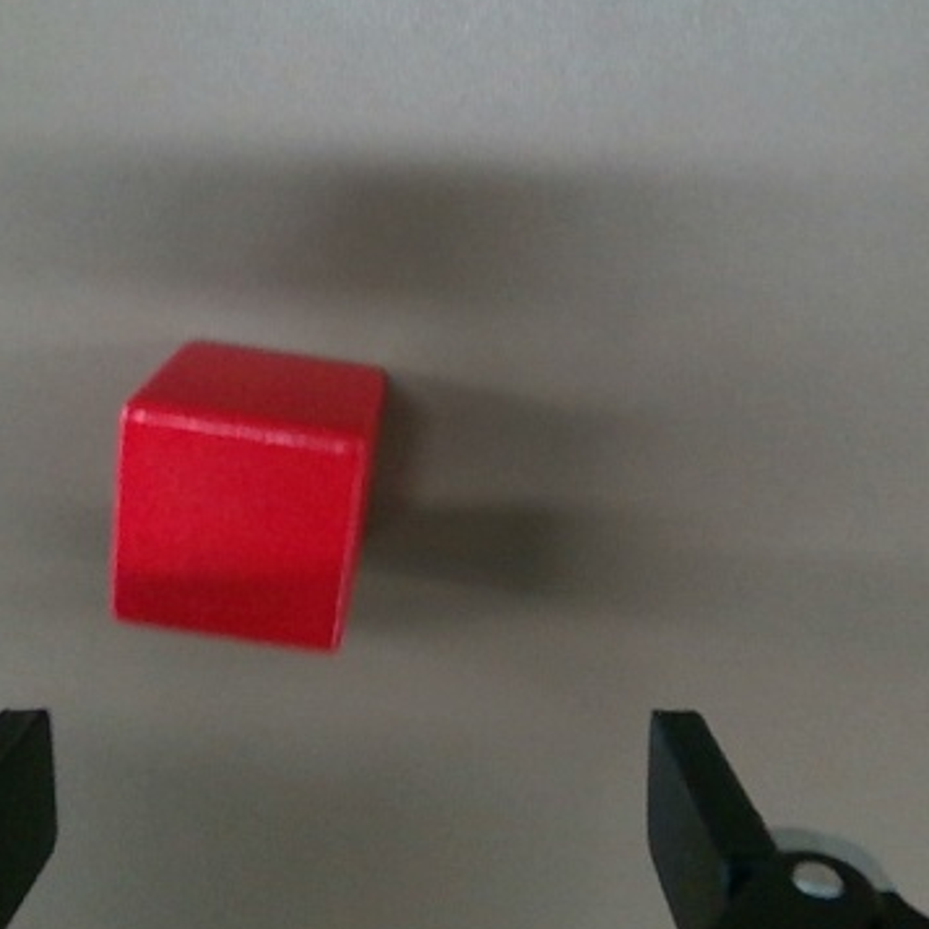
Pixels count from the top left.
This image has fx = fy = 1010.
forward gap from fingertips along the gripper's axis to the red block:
40 mm
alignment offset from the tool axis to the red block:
Left 24 mm; up 41 mm
